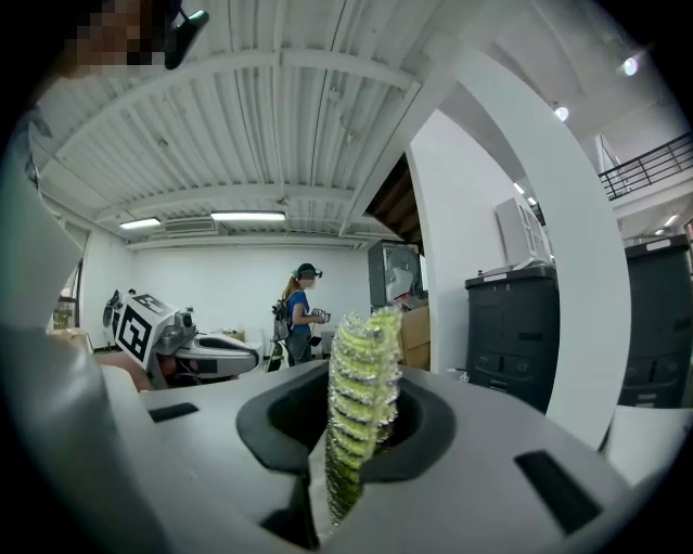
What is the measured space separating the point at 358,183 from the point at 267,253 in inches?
99.57

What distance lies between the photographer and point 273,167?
1849mm

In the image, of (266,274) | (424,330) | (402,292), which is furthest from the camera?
(266,274)

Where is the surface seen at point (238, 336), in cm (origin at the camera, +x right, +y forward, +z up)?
(-212.4, 278.2, -115.8)

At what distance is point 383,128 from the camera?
4.292ft

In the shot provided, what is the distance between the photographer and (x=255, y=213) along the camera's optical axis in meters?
2.277

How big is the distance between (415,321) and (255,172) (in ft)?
8.533

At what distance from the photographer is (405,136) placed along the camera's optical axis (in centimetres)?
122.7

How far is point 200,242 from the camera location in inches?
113.44

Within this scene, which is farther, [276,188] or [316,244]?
[316,244]

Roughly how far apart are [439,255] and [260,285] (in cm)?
341.6

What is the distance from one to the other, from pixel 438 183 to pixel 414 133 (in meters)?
0.533

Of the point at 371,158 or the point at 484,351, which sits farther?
the point at 371,158

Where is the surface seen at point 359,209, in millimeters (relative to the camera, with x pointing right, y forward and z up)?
(210, 2571, 1102)

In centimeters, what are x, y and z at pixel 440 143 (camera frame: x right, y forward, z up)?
(113.7, 150.7, 163.7)

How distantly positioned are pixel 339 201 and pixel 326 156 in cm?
74.4

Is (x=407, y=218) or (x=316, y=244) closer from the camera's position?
(x=407, y=218)

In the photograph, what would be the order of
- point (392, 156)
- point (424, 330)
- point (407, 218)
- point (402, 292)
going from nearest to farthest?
point (424, 330) < point (392, 156) < point (402, 292) < point (407, 218)

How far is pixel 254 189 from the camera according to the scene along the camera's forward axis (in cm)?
207.1

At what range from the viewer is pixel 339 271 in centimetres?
386.8

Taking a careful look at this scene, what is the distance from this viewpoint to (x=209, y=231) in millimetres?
2736

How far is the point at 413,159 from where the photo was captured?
1.301 m

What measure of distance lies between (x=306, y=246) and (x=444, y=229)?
310.6 centimetres
